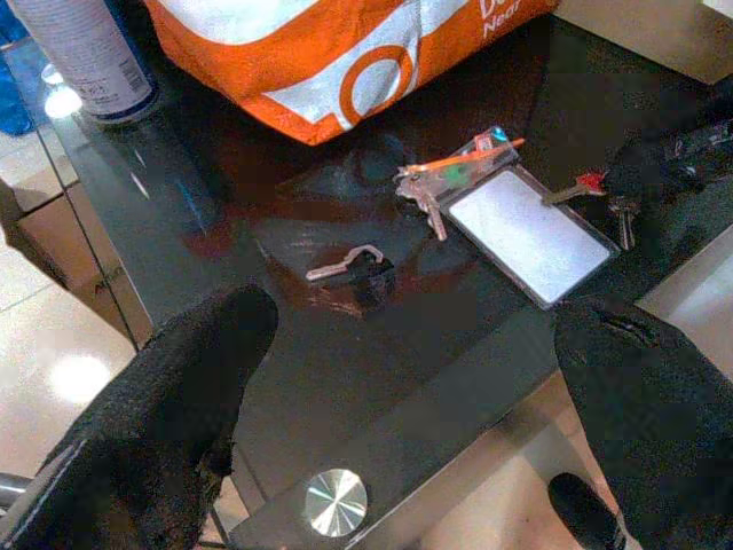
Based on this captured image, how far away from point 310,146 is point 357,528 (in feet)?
0.836

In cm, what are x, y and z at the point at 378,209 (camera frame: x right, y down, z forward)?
(0.6, -4.5, 30.9)

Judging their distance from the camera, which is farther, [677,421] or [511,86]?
[511,86]

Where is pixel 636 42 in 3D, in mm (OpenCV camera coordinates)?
(204, -179, 353)

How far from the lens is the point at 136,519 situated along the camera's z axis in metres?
0.059

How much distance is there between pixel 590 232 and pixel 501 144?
77 millimetres

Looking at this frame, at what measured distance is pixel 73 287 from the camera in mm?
729

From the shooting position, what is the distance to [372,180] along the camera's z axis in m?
0.323

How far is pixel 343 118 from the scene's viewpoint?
0.318 m

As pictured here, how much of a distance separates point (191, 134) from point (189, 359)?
0.345m

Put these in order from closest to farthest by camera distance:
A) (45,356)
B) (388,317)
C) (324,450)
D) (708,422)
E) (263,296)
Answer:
(708,422)
(263,296)
(324,450)
(388,317)
(45,356)

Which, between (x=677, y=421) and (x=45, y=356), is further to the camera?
(x=45, y=356)

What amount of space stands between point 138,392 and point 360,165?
28.8 cm

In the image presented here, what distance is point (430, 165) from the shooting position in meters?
0.299

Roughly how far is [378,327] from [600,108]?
0.752 ft

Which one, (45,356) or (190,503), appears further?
(45,356)

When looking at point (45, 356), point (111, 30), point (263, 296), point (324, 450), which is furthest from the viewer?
point (45, 356)

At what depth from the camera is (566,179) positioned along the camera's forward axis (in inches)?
11.78

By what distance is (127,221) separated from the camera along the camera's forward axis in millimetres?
331

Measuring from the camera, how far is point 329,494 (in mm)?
224

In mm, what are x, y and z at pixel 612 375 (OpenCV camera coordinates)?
(42, 17, 80)

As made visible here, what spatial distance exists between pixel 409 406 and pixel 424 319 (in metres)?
0.050

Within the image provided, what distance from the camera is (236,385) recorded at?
0.082 metres
